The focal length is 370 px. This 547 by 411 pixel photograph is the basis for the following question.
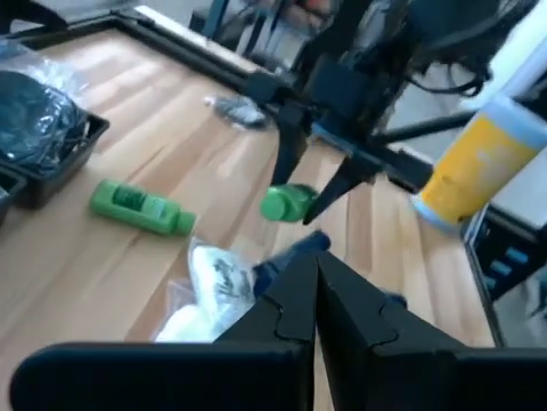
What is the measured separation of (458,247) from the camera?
0.623 metres

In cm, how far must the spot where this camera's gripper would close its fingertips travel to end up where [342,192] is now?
23.2

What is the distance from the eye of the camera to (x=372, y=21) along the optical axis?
0.317m

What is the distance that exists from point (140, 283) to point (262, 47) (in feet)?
9.461

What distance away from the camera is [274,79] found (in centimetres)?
32.9

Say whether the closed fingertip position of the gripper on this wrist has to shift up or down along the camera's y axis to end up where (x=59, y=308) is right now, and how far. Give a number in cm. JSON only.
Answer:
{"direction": "down", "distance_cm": 5.8}

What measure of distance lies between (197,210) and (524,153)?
48.3cm

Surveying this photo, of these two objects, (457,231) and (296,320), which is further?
(457,231)

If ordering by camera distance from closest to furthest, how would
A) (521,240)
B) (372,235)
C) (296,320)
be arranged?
(296,320) → (372,235) → (521,240)

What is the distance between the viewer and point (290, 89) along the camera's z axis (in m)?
0.334

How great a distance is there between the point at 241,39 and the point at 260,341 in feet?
9.342

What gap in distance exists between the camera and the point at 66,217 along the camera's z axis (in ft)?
1.124

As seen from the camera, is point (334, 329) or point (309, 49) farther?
point (309, 49)

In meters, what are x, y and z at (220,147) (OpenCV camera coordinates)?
(-0.076, -0.083, 0.536)

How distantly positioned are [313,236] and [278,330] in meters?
0.375

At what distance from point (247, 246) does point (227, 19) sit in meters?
1.704

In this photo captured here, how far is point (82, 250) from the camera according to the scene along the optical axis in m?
0.324

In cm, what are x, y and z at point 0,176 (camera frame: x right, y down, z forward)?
(-20.9, -2.2, 28.3)

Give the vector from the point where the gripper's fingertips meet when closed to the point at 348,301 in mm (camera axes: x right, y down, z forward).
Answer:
(3, -1, -37)

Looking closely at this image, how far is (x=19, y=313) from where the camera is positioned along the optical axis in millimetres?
266

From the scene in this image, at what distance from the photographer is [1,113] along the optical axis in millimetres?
333

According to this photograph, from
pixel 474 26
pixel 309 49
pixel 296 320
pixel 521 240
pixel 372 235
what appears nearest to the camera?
pixel 296 320

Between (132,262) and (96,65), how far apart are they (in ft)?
1.214

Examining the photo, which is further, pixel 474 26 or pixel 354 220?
pixel 354 220

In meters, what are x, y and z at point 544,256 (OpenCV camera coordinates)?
(0.557, 0.104, 0.743)

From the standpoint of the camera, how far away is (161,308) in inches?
12.39

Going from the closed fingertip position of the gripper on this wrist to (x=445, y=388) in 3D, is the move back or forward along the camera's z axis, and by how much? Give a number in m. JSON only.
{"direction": "back", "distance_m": 0.073}
